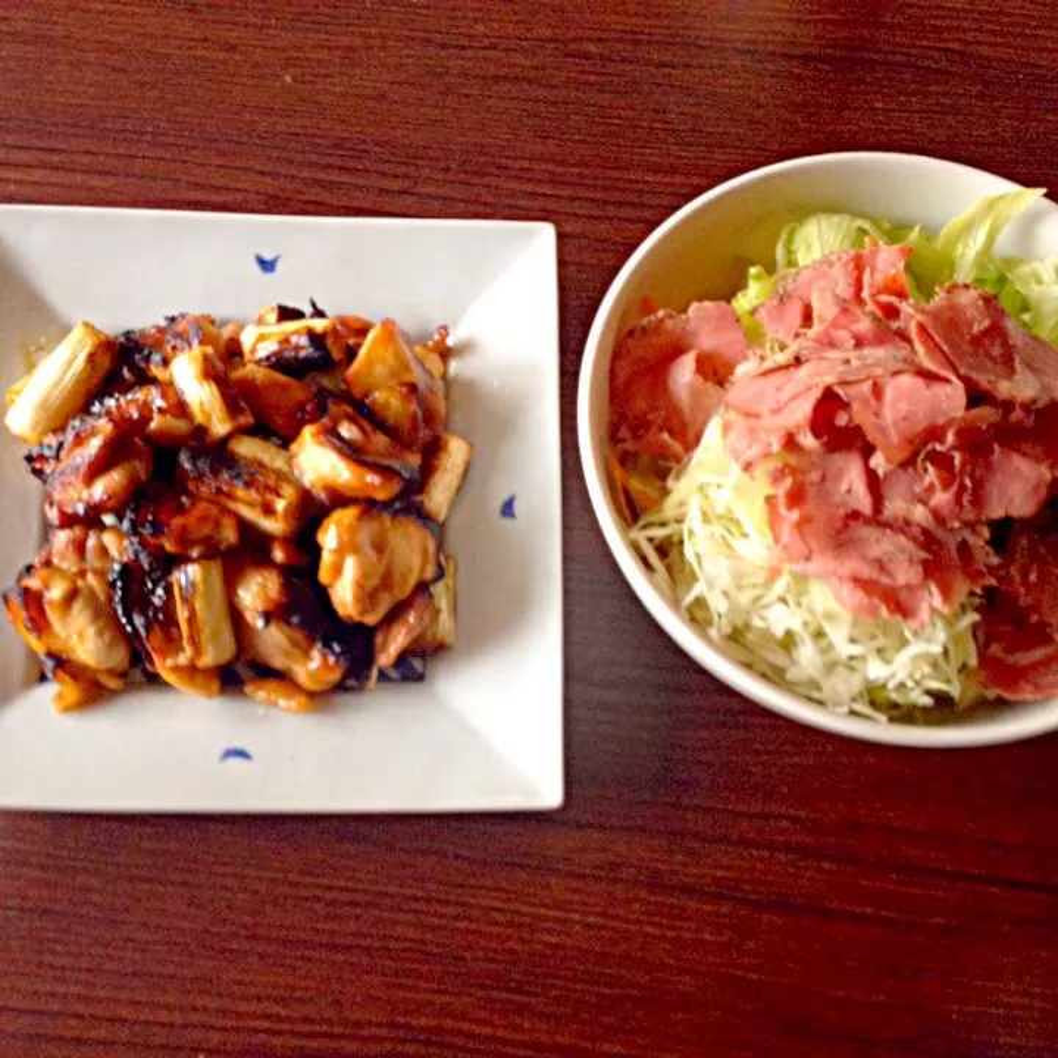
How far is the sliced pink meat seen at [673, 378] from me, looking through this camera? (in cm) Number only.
53
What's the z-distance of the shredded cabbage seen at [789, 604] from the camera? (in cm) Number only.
51
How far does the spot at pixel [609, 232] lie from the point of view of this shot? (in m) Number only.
0.59
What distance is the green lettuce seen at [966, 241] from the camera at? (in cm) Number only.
54
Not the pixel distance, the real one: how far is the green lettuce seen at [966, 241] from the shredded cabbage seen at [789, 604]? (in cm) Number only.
14
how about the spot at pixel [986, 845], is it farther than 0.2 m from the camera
yes
